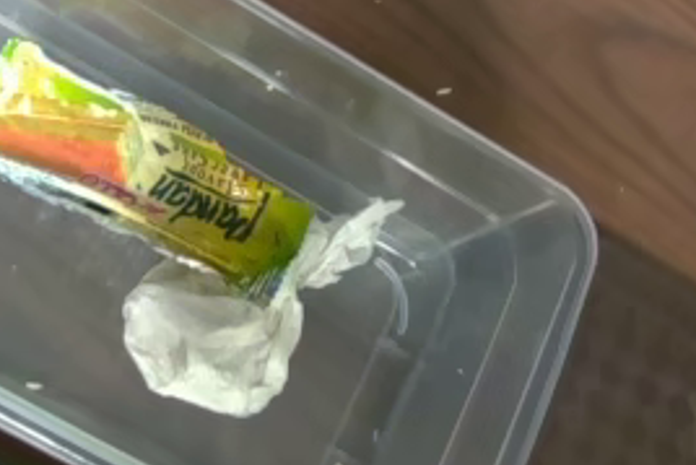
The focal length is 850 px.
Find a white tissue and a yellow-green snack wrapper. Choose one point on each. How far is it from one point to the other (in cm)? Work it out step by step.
White tissue: pixel (209, 339), depth ≈ 28.4 cm
Yellow-green snack wrapper: pixel (92, 149), depth ≈ 30.0 cm
Gap across the image ≈ 7.8 cm
Depth gap = 30.0 - 28.4 = 1.6 cm
Total distance = √(gap across the image² + depth gap²) = √(7.8² + 1.6²) = 8.0 cm
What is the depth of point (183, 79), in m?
0.317
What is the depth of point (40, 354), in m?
0.298
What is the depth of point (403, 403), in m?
0.321
